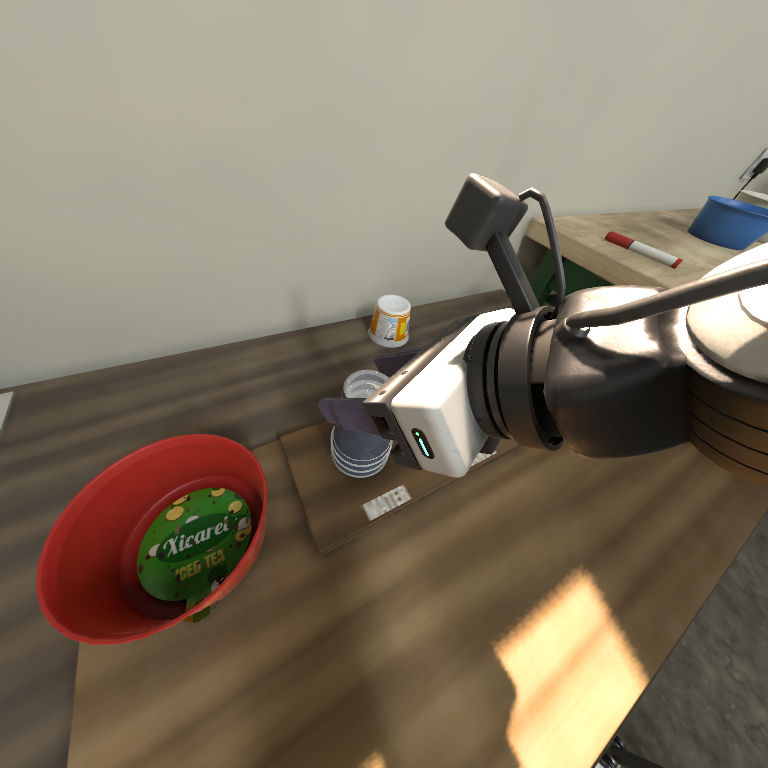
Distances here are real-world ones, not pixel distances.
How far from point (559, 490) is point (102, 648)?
0.462m

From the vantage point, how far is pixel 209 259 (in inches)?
15.06

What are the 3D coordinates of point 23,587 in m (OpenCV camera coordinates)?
(-0.307, 0.173, 0.235)

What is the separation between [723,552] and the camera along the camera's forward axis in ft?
1.064

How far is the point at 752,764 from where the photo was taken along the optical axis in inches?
28.68

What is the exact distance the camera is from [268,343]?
1.540ft

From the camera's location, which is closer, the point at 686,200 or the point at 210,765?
the point at 210,765

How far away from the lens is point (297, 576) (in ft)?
0.839

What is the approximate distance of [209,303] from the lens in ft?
1.390

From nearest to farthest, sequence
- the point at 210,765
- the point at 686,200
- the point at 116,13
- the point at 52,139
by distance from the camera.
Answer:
the point at 210,765, the point at 116,13, the point at 52,139, the point at 686,200

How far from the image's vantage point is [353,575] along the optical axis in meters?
0.262

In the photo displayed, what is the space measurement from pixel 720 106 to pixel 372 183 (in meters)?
0.932

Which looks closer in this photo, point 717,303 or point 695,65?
point 717,303

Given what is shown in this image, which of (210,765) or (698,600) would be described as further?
(698,600)

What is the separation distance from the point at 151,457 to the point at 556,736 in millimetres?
403

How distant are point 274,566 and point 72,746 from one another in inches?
5.68

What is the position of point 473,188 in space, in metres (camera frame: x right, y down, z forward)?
(0.039, -0.085, 0.121)

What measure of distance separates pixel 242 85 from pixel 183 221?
15.8cm

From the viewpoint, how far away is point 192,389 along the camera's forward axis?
15.30 inches

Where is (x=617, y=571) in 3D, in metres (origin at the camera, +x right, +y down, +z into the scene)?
(0.250, 0.200, 0.295)

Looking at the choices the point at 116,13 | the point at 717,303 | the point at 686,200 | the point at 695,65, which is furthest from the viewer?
the point at 686,200

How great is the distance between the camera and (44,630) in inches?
8.70

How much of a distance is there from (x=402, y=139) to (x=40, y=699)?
66.3cm
